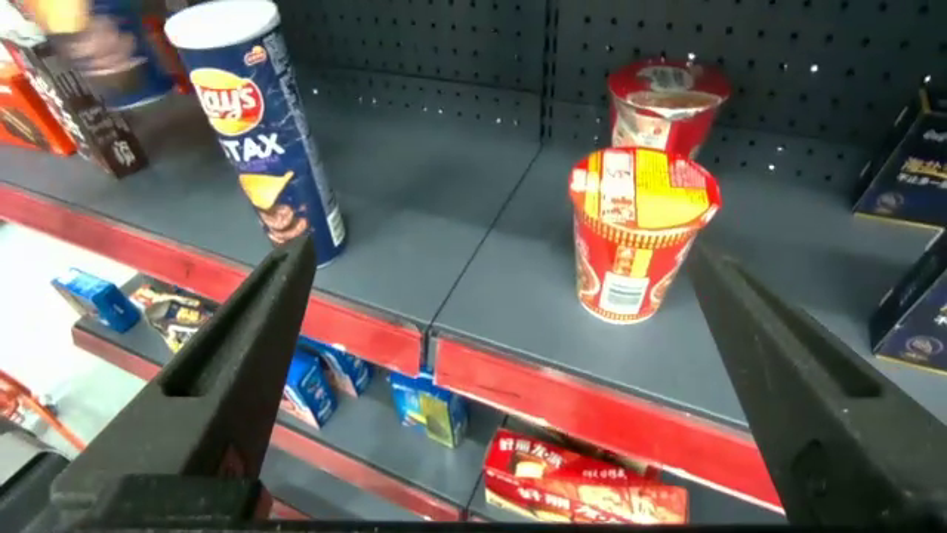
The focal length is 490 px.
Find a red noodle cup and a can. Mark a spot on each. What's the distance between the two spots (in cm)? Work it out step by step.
Red noodle cup: pixel (669, 94), depth ≈ 43.2 cm
Can: pixel (234, 57), depth ≈ 30.9 cm
Difference in the image plane ≈ 32.5 cm
Depth difference = 43.2 − 30.9 = 12.3 cm
Total distance = √(difference in the image plane² + depth difference²) = √(32.5² + 12.3²) = 34.7 cm
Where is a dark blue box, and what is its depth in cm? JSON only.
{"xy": [903, 178], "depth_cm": 42.9}
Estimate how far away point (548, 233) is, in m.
0.461
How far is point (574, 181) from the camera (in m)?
0.334
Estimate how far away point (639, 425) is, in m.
0.333
